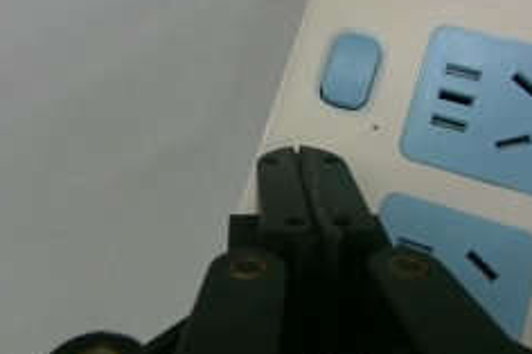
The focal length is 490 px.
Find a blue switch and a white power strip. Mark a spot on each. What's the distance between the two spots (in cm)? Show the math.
Blue switch: pixel (355, 55), depth ≈ 11.7 cm
White power strip: pixel (445, 77), depth ≈ 11.3 cm
Offset across the image ≈ 2.1 cm
Depth offset = 11.7 - 11.3 = 0.4 cm
Distance = √(offset across the image² + depth offset²) = √(2.1² + 0.4²) = 2.1 cm
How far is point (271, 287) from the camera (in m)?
0.066
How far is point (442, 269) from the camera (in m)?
0.070
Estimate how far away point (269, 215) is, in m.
0.079
